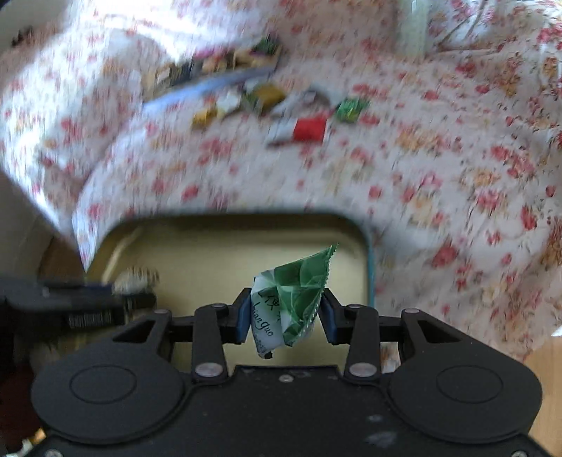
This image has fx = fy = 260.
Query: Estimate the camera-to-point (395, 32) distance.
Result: 37.8 centimeters
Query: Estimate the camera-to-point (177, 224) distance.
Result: 27.7 centimeters
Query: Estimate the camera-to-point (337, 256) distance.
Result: 22.8 centimeters
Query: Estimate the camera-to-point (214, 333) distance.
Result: 7.3 centimeters
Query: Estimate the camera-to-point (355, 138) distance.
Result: 28.1 centimeters
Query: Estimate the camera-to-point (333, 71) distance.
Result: 38.4 centimeters
